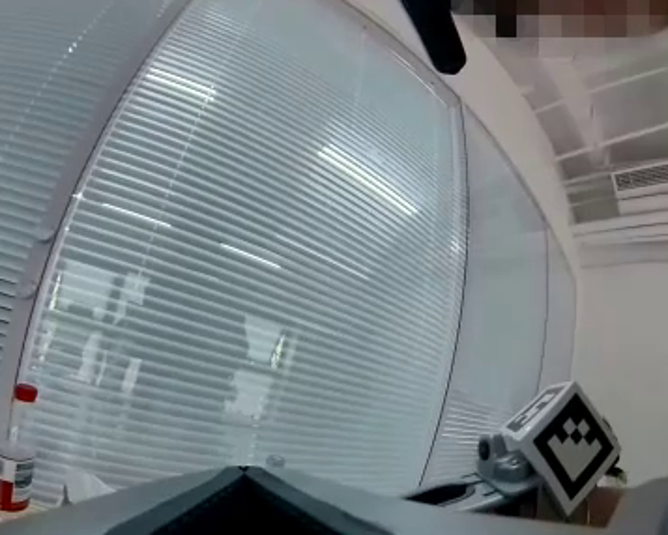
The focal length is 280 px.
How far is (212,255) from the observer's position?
1.602ft

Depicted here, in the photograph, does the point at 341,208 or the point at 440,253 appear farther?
the point at 440,253

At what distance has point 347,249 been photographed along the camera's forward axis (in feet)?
2.241

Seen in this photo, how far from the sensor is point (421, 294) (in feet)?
2.710

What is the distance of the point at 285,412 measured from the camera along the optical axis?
515 millimetres

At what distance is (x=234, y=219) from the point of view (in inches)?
20.83

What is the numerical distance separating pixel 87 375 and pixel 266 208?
464 millimetres

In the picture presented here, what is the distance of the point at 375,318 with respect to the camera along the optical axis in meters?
0.700

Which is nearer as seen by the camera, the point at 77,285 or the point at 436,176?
the point at 77,285

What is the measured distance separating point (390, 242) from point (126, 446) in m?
0.757

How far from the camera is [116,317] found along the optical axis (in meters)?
0.365

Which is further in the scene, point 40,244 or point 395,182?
point 395,182

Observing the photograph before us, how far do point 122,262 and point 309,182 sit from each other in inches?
17.03

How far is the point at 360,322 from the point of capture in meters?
0.670

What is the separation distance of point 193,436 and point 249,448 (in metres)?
0.118

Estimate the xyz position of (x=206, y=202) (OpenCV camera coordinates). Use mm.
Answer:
(-230, -130, 501)

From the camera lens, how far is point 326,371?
0.591m

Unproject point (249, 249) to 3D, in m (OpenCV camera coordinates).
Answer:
(-0.159, -0.038, 0.536)

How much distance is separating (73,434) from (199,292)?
13.40 inches

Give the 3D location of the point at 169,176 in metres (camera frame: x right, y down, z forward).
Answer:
(-0.290, -0.183, 0.467)

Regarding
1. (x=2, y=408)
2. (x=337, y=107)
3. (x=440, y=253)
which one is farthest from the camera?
(x=440, y=253)

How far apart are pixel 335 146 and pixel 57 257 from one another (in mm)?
660

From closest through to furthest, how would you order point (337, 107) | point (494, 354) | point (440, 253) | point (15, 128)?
1. point (15, 128)
2. point (337, 107)
3. point (440, 253)
4. point (494, 354)
